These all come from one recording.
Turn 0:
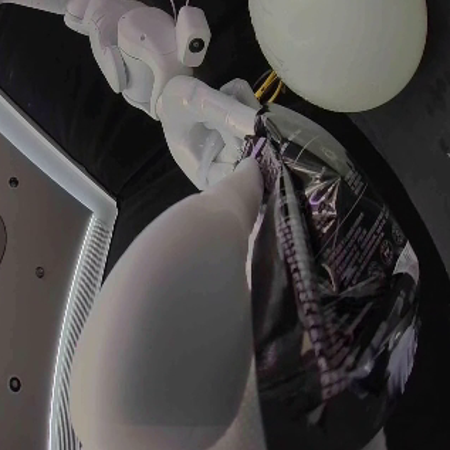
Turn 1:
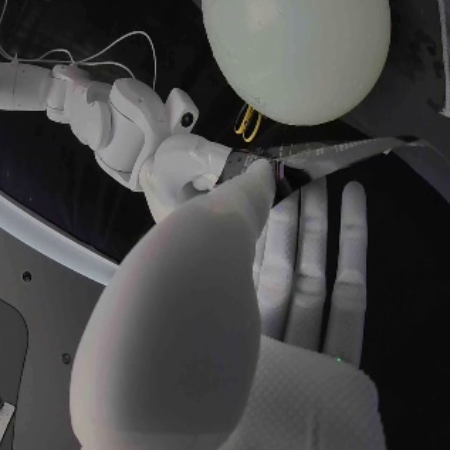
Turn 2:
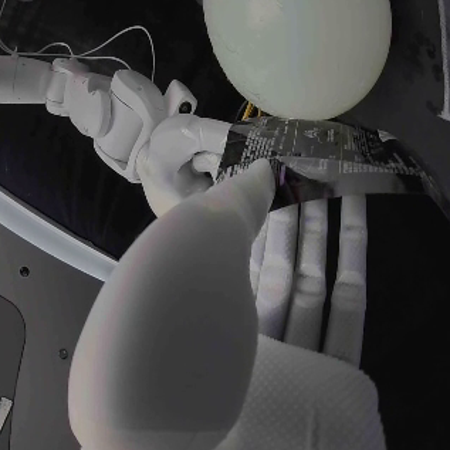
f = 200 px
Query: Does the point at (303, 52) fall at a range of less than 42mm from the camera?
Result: No
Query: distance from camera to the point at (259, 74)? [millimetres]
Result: 119mm
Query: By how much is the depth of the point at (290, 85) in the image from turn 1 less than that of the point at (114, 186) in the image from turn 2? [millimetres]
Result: 1117mm
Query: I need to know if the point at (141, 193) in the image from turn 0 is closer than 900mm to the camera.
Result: No
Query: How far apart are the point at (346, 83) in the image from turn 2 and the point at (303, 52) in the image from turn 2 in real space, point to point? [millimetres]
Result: 37mm
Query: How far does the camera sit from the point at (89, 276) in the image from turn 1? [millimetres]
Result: 1302mm
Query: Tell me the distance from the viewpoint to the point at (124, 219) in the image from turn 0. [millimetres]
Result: 1453mm
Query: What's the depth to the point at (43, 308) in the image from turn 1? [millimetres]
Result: 904mm
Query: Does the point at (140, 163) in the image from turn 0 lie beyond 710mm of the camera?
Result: Yes
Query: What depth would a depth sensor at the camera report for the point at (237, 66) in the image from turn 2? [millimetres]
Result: 124mm
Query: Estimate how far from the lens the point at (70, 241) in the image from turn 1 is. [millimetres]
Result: 1270mm
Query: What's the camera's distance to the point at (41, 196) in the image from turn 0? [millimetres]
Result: 1001mm
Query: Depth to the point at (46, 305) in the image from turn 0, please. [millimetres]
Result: 882mm
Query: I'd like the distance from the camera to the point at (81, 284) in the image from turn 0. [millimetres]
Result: 1140mm
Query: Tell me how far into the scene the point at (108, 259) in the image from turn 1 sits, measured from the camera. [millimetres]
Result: 1521mm
